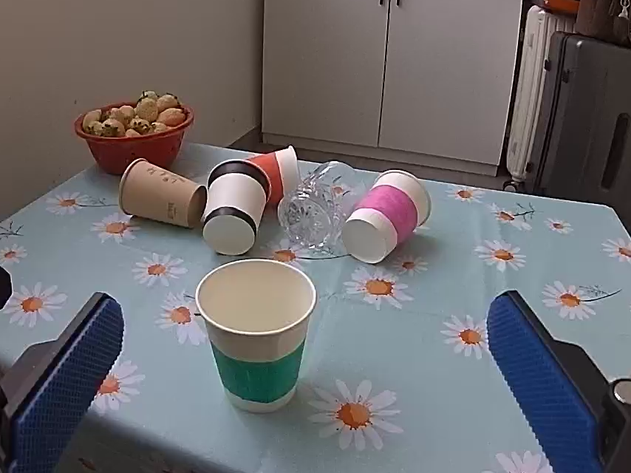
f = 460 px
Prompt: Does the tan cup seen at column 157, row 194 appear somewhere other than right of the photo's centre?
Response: yes

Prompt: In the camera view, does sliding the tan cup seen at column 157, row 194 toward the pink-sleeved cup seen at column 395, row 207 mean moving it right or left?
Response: right

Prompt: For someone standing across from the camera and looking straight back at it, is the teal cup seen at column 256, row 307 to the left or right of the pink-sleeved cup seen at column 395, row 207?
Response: right

